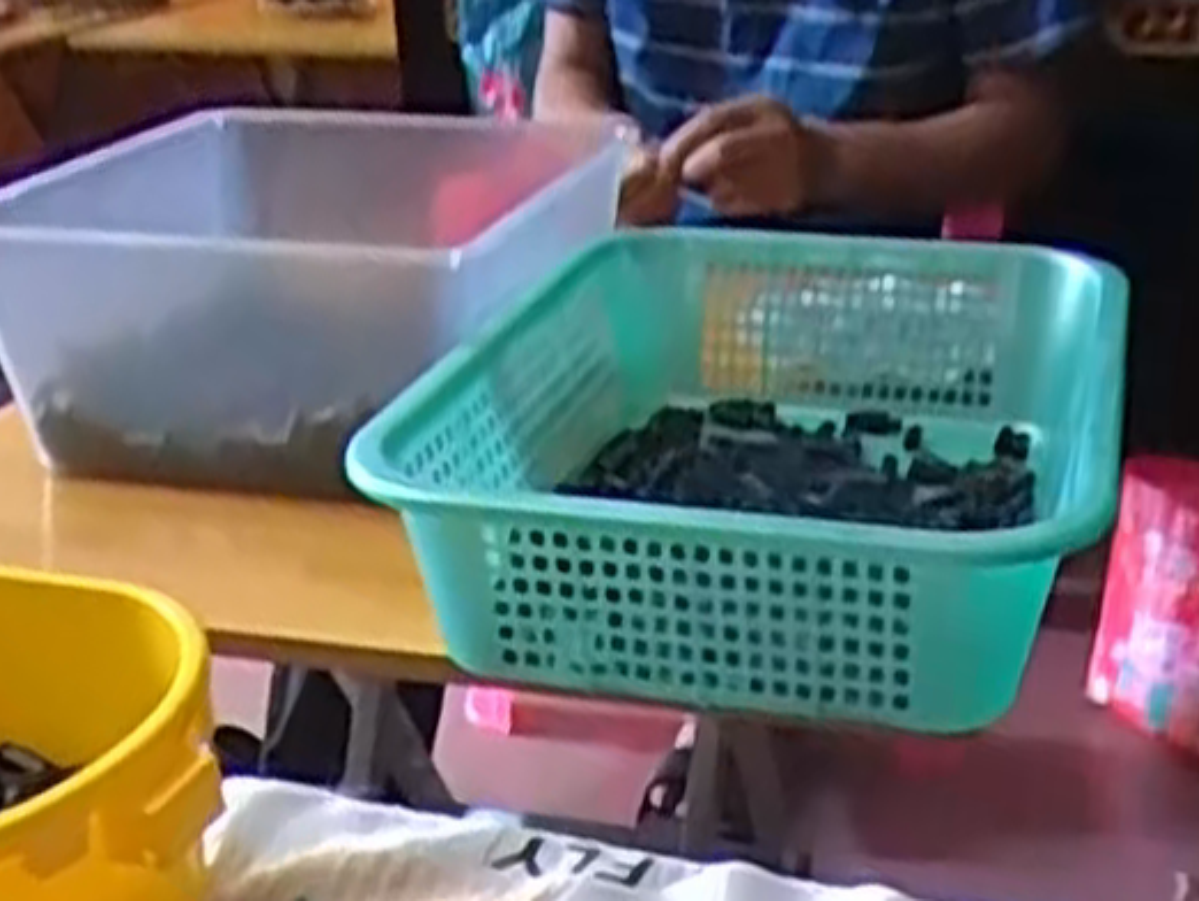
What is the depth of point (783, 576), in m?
0.748
